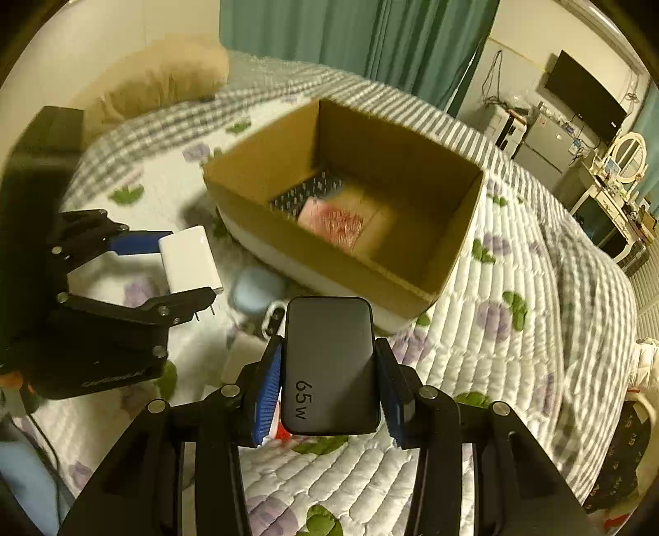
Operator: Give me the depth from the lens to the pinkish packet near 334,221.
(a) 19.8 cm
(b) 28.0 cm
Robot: b
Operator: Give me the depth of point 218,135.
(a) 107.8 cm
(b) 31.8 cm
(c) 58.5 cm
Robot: b
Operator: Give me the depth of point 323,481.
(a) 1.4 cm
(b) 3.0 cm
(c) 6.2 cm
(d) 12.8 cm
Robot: d
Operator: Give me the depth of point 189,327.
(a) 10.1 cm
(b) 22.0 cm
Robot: b
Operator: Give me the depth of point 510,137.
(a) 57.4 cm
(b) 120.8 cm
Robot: b
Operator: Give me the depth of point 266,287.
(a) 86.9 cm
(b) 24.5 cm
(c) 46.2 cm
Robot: b
